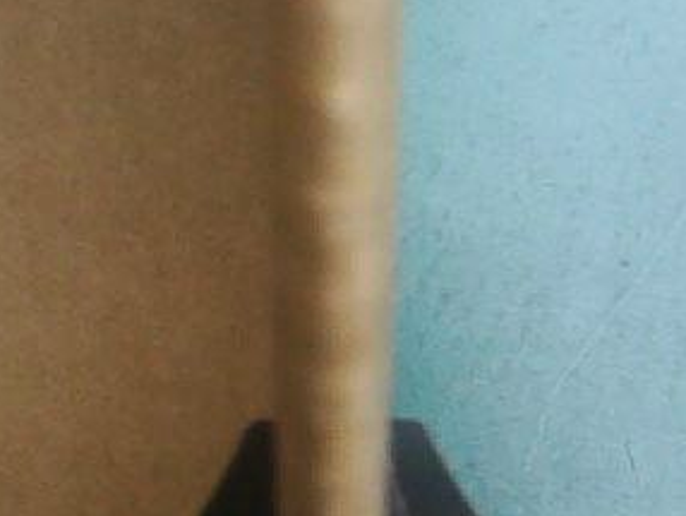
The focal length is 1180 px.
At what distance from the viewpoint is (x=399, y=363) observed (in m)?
0.345

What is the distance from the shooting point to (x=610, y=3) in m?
0.368

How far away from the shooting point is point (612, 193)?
0.354m

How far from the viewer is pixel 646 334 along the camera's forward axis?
34.3cm

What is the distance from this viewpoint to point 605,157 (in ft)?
1.170

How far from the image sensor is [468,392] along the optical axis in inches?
13.49

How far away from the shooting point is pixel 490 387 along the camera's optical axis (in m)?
0.343

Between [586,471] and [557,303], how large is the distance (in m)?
0.048

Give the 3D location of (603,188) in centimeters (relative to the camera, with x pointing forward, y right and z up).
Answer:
(35.4, 7.8, 2.1)

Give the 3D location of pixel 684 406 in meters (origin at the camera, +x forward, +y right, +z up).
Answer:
(0.338, 0.096, -0.041)

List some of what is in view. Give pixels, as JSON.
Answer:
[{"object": "cover", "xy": [337, 205]}]

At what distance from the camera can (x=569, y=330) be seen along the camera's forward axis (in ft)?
1.132
